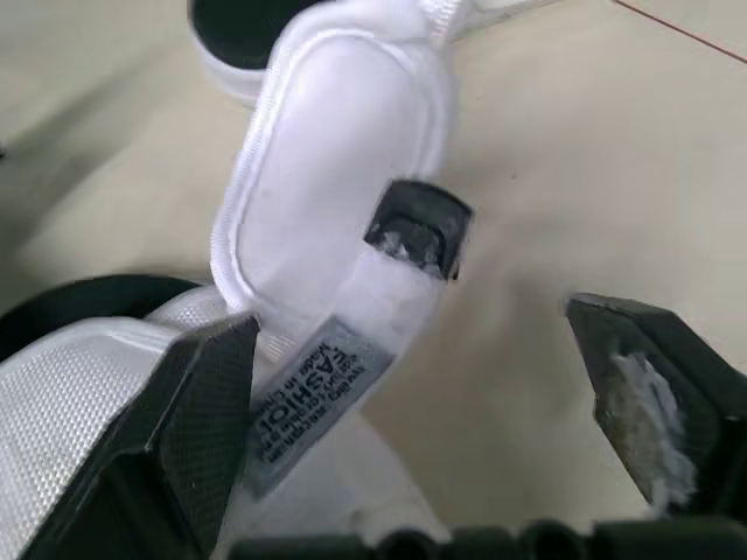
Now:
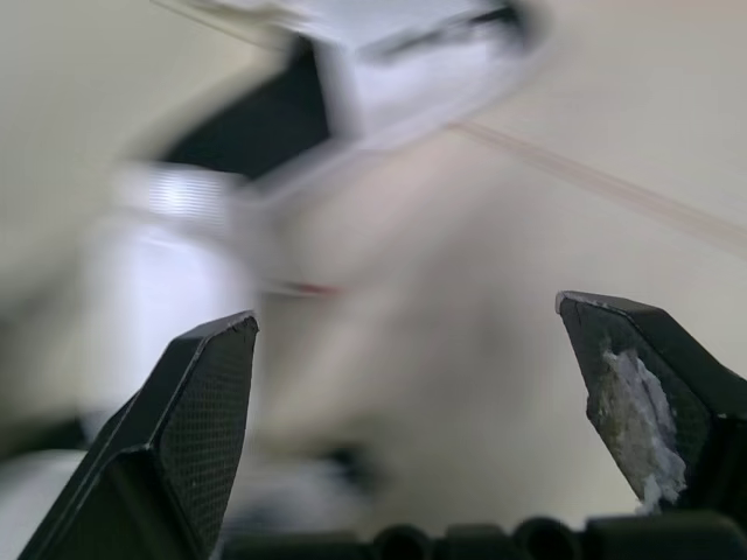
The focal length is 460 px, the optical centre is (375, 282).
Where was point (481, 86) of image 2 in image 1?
out of view
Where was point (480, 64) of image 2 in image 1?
out of view
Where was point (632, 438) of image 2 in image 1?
on the gripper
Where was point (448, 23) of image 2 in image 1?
out of view
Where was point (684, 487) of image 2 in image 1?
on the gripper
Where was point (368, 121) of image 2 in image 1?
out of view
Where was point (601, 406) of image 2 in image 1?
on the gripper
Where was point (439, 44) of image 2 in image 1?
out of view
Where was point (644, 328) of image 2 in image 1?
on the gripper
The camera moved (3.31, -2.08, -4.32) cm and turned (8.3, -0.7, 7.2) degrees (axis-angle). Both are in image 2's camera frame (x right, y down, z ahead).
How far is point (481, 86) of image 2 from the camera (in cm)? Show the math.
Same point in image 1: out of view, so can't triangulate
Estimated depth ≈ 23.8 cm
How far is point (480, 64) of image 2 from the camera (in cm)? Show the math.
Same point in image 1: out of view, so can't triangulate
Estimated depth ≈ 23.2 cm
